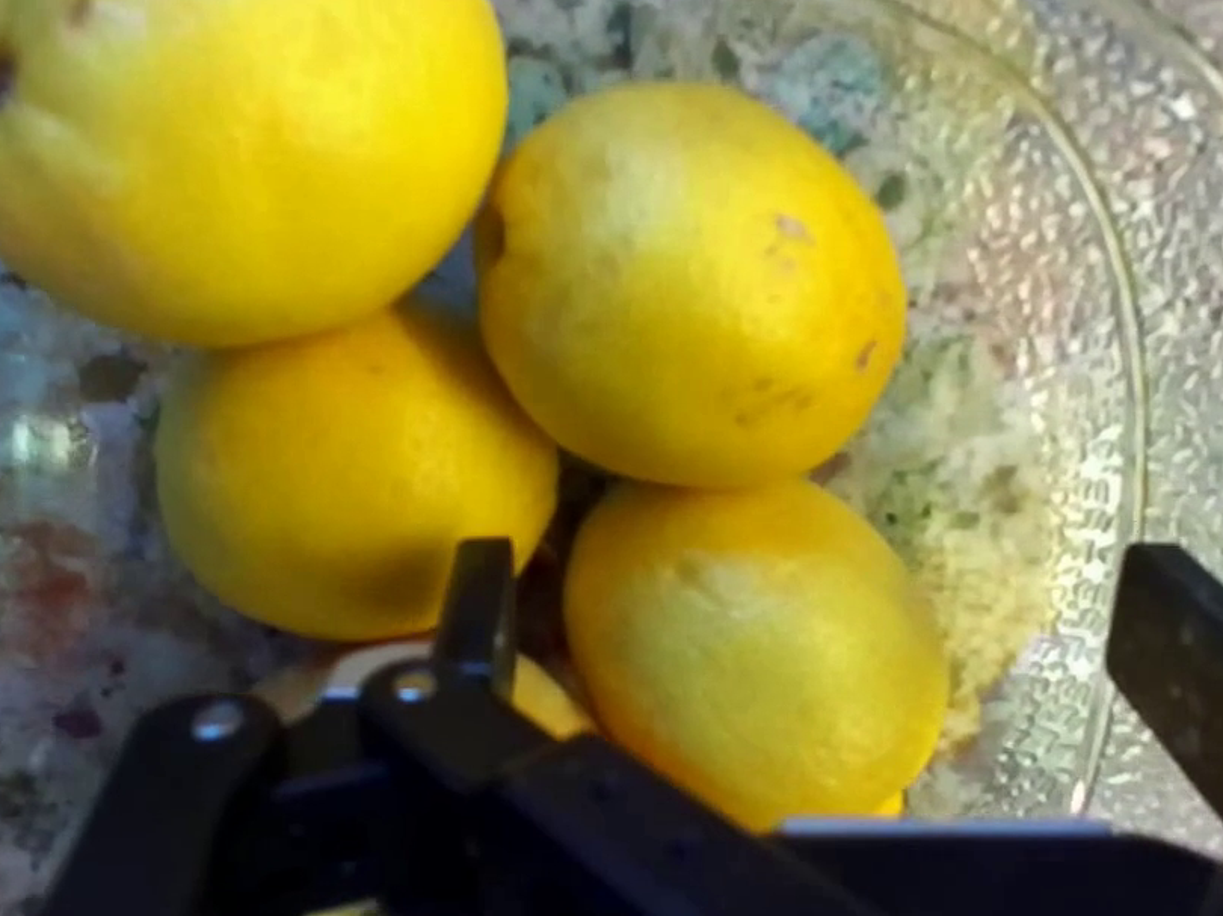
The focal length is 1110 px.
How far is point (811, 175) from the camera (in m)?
0.148
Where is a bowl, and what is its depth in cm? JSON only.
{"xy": [1205, 153], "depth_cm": 16.2}
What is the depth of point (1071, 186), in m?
0.184
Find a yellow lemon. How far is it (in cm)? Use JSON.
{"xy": [689, 270], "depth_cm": 14.3}
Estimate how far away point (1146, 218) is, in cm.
17.7
